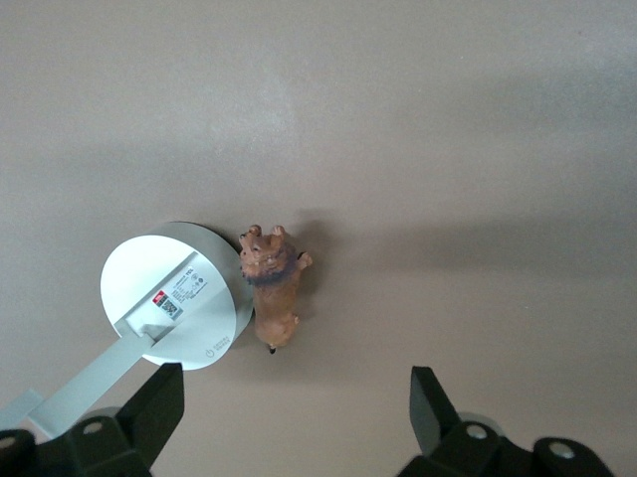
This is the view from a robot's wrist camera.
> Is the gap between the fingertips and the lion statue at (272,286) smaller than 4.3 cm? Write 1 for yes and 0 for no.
0
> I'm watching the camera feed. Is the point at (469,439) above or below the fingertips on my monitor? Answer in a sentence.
In the 2D image, the point at (469,439) is below the fingertips.
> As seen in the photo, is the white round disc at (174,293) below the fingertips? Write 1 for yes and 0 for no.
0.
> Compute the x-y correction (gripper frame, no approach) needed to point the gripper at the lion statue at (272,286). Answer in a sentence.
To center the lion statue at (272,286) on the tool axis, the gripper moves 2.0 cm to the left and 2.8 cm up.
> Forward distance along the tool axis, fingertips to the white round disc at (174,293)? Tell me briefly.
About 14.3 cm, forward only.
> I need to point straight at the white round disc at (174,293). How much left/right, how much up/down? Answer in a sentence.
Move the gripper 10.7 cm to the left and 0.9 cm up.
